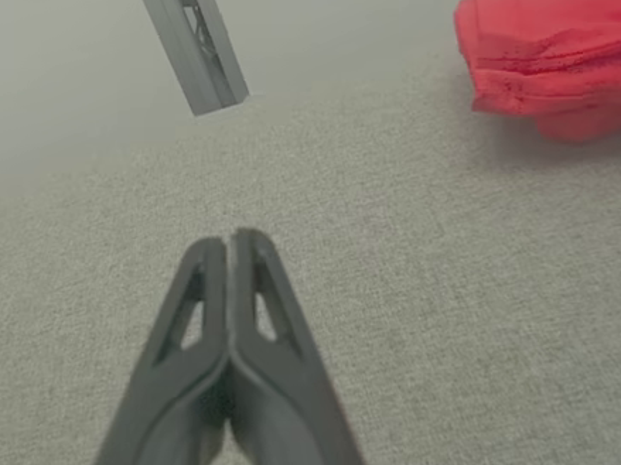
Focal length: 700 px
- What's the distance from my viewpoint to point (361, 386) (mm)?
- 239 mm
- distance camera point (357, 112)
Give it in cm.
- 40.6 cm
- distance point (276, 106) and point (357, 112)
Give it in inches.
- 2.8 in
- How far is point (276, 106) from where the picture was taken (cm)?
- 45.6 cm
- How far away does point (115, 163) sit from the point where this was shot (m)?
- 0.452 m
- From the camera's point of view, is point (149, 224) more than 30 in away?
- no
